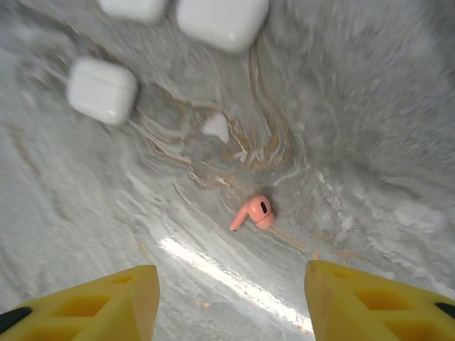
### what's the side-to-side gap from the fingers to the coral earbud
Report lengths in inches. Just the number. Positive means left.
-0.7

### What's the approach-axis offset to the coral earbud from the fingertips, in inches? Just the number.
2.9

